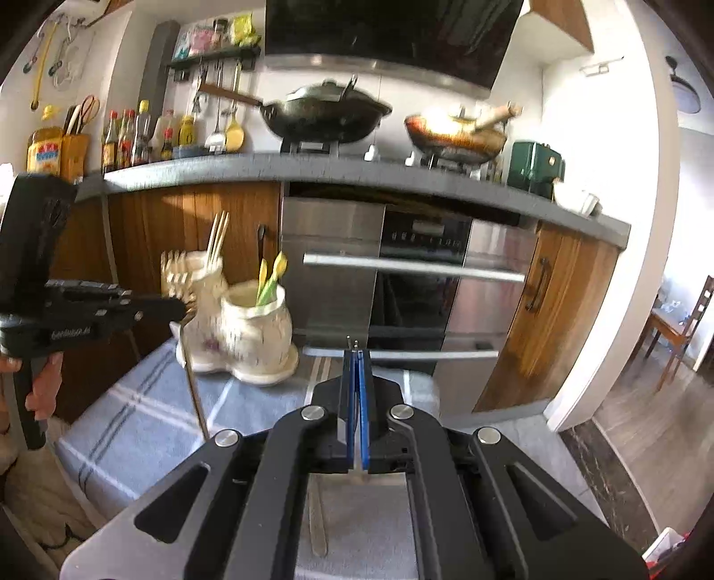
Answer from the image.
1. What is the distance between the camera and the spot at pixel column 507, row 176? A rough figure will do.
96 cm
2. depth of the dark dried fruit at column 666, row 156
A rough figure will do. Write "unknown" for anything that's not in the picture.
unknown
